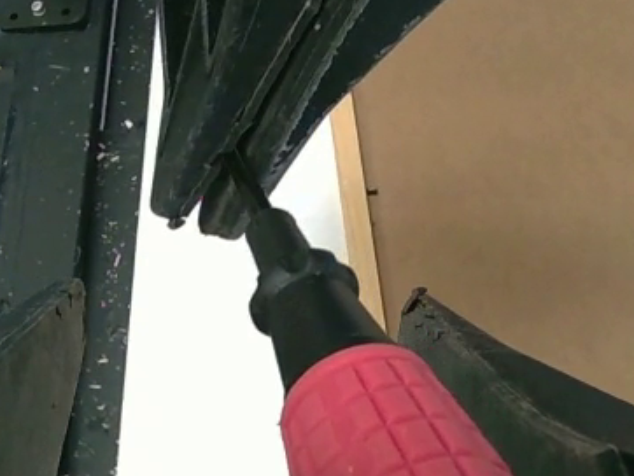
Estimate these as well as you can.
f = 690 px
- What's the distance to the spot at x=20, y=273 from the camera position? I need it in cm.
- 41.6 cm
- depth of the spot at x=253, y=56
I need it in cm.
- 12.4 cm
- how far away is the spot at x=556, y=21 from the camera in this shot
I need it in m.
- 0.437 m
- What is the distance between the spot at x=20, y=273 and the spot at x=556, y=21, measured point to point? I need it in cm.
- 37.0 cm
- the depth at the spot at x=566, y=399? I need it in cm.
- 9.1 cm
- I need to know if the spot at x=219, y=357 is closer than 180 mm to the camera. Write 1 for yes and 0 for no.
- 0
